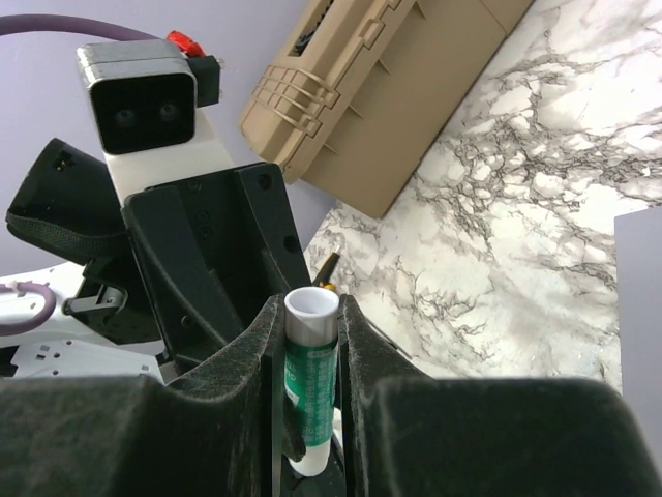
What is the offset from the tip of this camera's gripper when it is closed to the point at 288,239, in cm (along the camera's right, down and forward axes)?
(-1.6, -2.5, 4.4)

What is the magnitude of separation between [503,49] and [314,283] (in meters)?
0.432

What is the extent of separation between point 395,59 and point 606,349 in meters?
0.384

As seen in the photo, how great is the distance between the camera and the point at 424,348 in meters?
0.440

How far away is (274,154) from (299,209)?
0.287 meters

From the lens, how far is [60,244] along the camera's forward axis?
0.786 feet

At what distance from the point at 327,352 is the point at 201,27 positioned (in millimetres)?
659

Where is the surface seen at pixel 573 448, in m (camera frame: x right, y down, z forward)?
(0.018, 0.015, 0.030)

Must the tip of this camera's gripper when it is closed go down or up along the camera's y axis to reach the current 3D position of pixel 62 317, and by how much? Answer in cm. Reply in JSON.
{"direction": "down", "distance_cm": 3.2}

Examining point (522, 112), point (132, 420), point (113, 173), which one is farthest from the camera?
point (522, 112)

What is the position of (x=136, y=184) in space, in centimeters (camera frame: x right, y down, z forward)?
(-9.2, -3.1, 18.6)

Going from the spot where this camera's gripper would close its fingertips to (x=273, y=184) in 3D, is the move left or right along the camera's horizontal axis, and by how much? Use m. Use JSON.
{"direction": "left", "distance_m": 0.023}

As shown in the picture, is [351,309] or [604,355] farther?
[604,355]

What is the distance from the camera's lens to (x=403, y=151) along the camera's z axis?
1.837 feet

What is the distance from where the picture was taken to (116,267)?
0.888 ft

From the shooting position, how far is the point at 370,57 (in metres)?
0.467

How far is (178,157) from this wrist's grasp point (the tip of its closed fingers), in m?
0.106

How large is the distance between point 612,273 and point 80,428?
1.231 ft

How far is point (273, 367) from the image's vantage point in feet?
0.275

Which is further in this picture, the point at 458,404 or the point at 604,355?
the point at 604,355

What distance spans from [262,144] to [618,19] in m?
0.408

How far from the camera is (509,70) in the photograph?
518 millimetres

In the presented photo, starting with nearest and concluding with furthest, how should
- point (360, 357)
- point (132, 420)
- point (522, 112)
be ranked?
point (132, 420)
point (360, 357)
point (522, 112)

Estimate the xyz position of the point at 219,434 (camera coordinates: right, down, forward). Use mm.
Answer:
(-14, 22, 49)

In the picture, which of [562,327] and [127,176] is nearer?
[127,176]

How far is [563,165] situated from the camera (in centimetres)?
39.6

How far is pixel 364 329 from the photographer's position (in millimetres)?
107
